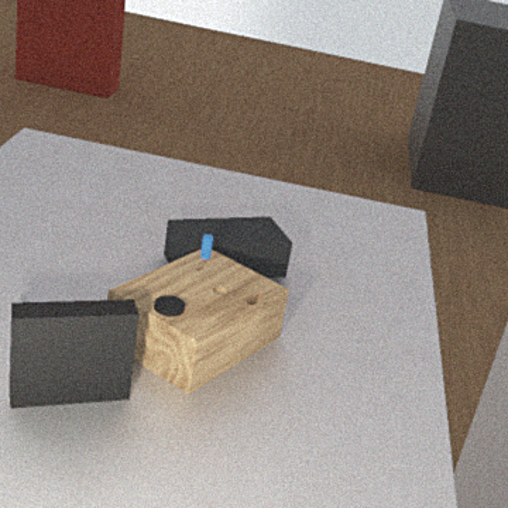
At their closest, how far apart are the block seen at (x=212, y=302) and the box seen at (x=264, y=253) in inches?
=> 1.0
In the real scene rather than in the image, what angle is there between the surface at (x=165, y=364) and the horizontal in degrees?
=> 90
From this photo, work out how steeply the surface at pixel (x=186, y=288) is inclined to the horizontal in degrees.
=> 0
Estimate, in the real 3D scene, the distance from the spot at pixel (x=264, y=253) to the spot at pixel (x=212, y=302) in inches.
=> 8.0
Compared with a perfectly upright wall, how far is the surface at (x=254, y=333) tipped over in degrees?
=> 0
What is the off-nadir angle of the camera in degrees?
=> 62
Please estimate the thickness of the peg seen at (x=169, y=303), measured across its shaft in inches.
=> 1.3
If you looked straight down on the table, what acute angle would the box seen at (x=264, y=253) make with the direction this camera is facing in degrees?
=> 63
